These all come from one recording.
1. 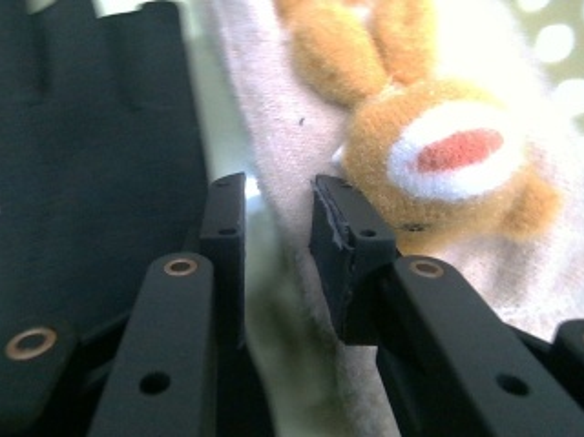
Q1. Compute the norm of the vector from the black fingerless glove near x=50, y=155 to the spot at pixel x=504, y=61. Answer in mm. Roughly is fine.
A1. Around 129 millimeters, point to point.

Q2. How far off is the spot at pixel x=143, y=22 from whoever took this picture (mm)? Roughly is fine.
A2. About 114 millimeters.

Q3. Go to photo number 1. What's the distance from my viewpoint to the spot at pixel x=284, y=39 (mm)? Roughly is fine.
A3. Roughly 107 millimeters from the viewpoint.

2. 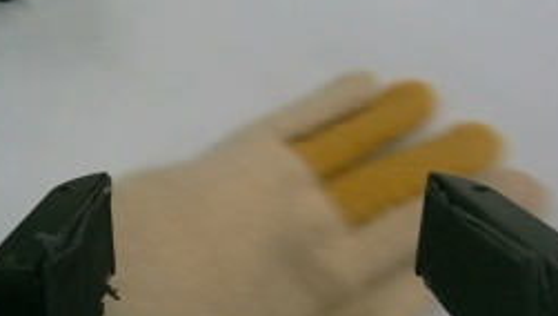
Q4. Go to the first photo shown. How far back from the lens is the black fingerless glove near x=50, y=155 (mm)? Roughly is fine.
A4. It's about 106 millimeters away.

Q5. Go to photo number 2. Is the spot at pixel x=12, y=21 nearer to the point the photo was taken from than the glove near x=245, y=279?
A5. No.

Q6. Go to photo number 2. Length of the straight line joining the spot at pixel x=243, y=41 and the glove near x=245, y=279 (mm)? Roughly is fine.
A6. Estimated: 111 millimeters.

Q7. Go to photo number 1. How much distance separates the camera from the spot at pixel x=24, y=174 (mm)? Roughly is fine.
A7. Estimated at 105 millimeters.

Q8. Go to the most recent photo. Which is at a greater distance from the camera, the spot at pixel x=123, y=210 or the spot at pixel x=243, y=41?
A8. Looks like the spot at pixel x=243, y=41.

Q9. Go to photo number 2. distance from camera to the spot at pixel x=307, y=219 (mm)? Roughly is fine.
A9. Around 166 millimeters.

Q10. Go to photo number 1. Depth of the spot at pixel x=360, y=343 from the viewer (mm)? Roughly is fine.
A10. 86 millimeters.

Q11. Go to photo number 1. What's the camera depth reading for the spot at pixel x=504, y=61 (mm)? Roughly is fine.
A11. Looks like 113 millimeters.

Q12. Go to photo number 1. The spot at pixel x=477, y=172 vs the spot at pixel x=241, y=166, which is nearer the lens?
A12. That would be the spot at pixel x=477, y=172.

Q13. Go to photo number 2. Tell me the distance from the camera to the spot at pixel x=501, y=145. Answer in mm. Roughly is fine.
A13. About 187 millimeters from the camera.

